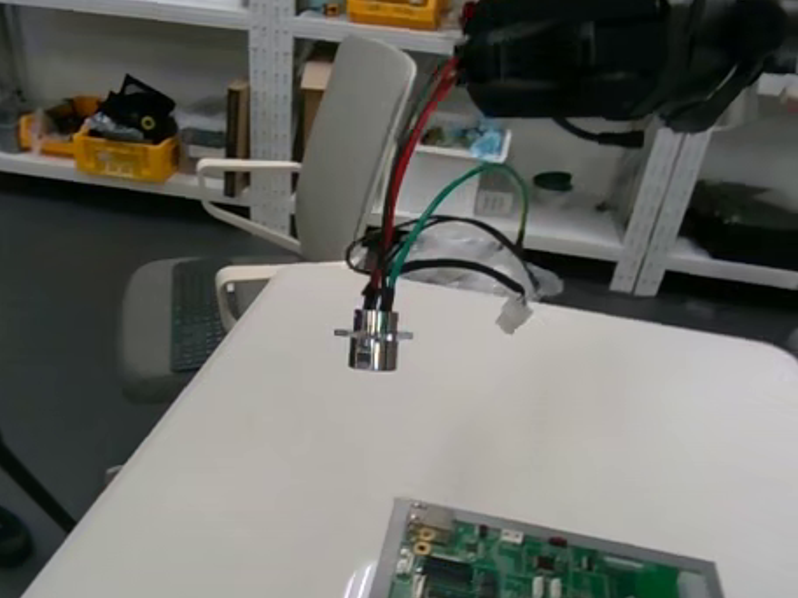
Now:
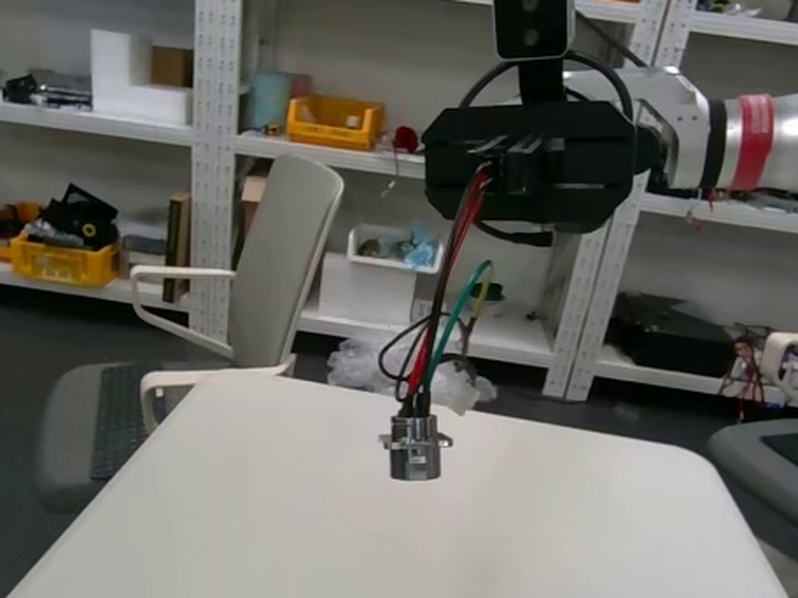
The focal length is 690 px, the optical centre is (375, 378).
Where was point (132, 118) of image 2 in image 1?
[186, 1]
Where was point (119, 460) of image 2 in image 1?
[197, 354]
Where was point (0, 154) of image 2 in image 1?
[55, 45]
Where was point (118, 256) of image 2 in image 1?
[177, 149]
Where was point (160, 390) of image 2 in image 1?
[230, 285]
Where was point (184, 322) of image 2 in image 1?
[249, 217]
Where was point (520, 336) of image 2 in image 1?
[589, 228]
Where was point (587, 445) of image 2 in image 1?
[668, 340]
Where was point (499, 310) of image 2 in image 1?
[567, 200]
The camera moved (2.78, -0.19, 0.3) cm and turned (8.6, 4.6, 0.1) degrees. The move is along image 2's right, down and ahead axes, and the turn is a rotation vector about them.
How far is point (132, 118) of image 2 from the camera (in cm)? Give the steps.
Same point in image 1: (186, 1)
Lens distortion: small
Without the rotation = (186, 1) rotated by (-8.6, -4.6, -0.1) degrees = (139, 119)
Disparity in x = 139 - 132 = 7 px, too small to triangulate
Depth by eye ≈ 262.1 cm
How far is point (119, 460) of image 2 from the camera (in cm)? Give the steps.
Same point in image 1: (197, 354)
Lens distortion: small
Without the rotation = (197, 354) rotated by (-8.6, -4.6, -0.1) degrees = (135, 459)
Disparity in x = 135 - 119 = 16 px
Pixels from centre = 135 - 375 = -240 px
Depth = (focal length · move right - pixels from centre · move ahead) / disparity = (690 · 2.78 - (-240) · 0.3) / 16 = (1918.2 - (-72)) / 16 = 1990.2 / 16 = 124.4 cm
